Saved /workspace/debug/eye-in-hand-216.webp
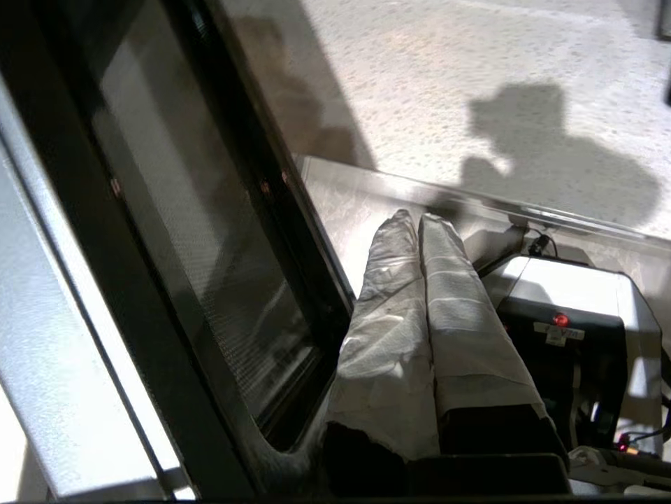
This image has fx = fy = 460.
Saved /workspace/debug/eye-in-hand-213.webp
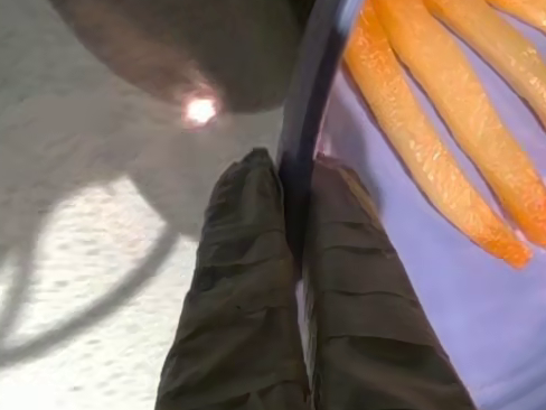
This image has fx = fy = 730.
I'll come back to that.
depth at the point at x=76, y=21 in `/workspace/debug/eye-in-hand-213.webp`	22.5 cm
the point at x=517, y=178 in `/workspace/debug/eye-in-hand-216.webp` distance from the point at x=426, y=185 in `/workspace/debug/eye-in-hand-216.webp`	7.3 cm
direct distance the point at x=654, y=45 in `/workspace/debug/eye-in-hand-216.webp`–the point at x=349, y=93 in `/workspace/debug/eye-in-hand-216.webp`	24.2 cm
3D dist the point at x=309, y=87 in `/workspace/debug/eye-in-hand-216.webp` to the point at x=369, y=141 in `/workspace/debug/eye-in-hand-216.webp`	6.7 cm
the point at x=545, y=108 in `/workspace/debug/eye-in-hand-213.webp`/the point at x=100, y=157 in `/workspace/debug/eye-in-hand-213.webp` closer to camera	the point at x=545, y=108 in `/workspace/debug/eye-in-hand-213.webp`
